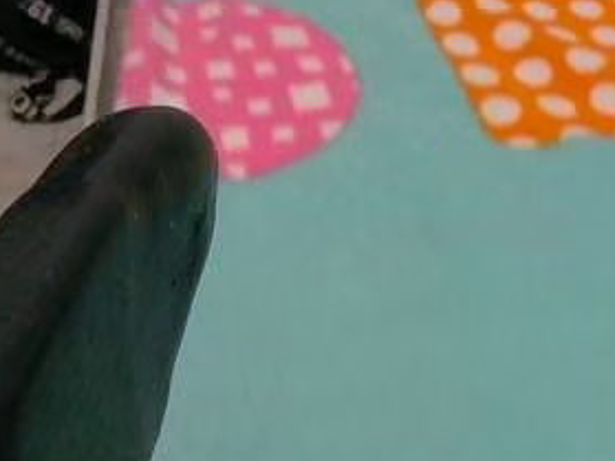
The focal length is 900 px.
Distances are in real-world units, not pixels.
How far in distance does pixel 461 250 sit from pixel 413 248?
19 millimetres

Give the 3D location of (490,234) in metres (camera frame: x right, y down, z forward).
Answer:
(0.073, 0.002, 0.354)

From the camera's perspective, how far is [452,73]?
42.9cm

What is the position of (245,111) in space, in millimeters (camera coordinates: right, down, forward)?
(-28, -55, 411)

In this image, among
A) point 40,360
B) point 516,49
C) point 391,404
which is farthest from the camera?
point 516,49

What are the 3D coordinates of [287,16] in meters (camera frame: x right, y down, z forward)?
(-0.011, -0.113, 0.465)

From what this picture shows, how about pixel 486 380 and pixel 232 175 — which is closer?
pixel 486 380

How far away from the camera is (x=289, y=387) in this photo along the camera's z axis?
1.013ft

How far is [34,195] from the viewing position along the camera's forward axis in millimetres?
82

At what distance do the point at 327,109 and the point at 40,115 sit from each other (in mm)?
691

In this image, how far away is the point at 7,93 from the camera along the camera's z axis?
1080 millimetres

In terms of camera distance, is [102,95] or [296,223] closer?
[296,223]

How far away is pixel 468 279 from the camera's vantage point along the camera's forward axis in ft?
1.111

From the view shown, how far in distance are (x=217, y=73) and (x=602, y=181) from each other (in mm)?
188

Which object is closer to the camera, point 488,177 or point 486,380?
point 486,380

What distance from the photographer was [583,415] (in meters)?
0.297

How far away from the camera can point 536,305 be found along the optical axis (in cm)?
32.9

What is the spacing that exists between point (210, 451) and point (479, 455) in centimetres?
8.4

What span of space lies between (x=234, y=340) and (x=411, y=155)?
0.119 meters

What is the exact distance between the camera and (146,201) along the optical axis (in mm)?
84

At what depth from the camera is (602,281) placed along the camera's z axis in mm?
335

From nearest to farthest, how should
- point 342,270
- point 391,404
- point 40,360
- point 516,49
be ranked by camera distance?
point 40,360 → point 391,404 → point 342,270 → point 516,49

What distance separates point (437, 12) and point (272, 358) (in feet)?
0.773
